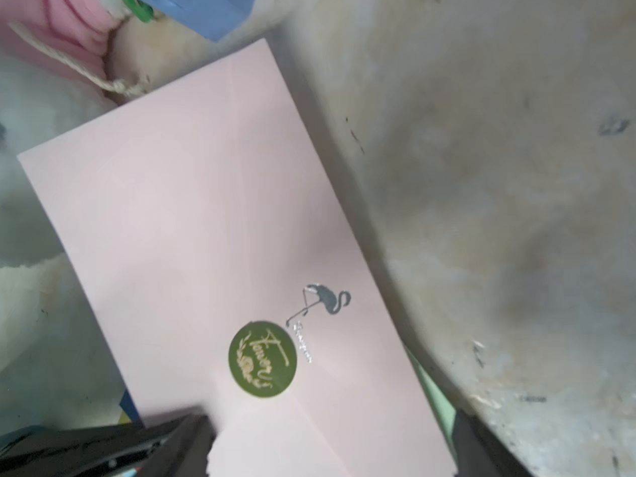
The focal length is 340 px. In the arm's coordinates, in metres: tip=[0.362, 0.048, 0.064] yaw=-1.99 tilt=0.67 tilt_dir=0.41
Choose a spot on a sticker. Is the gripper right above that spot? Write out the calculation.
Sticker: pixel (260, 348)
Spot straight below the gripper: (380, 375)
Error right in the picture ≈ -0.043 m
Error up in the picture ≈ 0.010 m
Picture right, in the arm's axes = (cos(yaw), sin(yaw)) = (cos(-1.99), sin(-1.99)) = (-0.407, -0.913)
Picture up, in the arm's axes = (-sin(yaw), cos(yaw)) = (0.913, -0.407)
Move = error right × picture right + error up × picture up = -0.043 × (-0.407, -0.913) + 0.010 × (0.913, -0.407) = (0.027, 0.035) m
New position = tip + move = (0.362, 0.048) + (0.027, 0.035) = (0.389, 0.083) m
Distance to move = √(0.027² + 0.035²) = 0.044 m
Lined up (within 0.02 m)? 0.044 ≥ 0.02, so no
